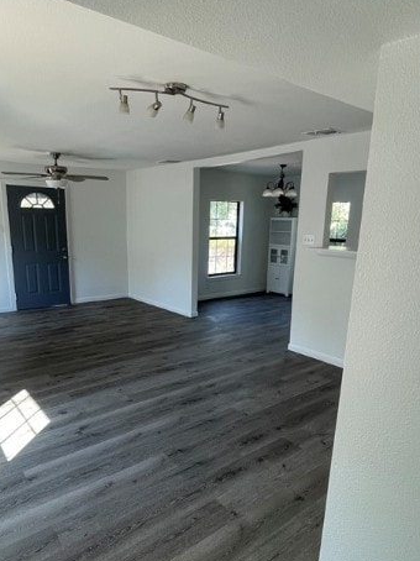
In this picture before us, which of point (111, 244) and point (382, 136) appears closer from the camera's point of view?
point (382, 136)

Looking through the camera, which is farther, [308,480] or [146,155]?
[146,155]

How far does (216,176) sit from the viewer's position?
23.8 ft

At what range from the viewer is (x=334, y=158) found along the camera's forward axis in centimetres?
411

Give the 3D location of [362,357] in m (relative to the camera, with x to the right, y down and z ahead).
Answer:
(0.54, 0.28, 1.38)

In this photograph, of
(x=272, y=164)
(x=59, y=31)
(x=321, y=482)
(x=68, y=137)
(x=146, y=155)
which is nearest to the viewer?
(x=59, y=31)

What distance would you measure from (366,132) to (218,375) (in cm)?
274

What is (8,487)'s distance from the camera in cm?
216

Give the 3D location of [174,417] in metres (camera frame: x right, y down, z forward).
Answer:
(-0.29, 1.12, 3.03)

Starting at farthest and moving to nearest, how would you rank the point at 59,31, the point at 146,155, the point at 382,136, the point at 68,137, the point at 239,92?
1. the point at 146,155
2. the point at 68,137
3. the point at 239,92
4. the point at 59,31
5. the point at 382,136

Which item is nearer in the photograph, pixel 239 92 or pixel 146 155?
pixel 239 92

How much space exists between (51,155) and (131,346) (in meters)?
2.86

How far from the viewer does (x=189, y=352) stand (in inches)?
179

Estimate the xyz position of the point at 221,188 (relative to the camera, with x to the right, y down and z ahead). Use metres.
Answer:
(0.20, -1.68, 7.40)

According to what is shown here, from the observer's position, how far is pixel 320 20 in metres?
1.21

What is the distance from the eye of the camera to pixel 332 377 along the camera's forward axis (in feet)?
12.9

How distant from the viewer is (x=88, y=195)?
6.80 metres

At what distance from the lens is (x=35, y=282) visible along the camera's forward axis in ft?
21.1

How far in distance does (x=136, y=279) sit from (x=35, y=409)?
14.3 feet

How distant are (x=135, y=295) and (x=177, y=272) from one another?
59.4 inches

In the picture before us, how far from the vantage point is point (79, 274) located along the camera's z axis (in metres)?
6.90

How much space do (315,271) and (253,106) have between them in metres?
2.00

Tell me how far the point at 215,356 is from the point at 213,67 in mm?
3004
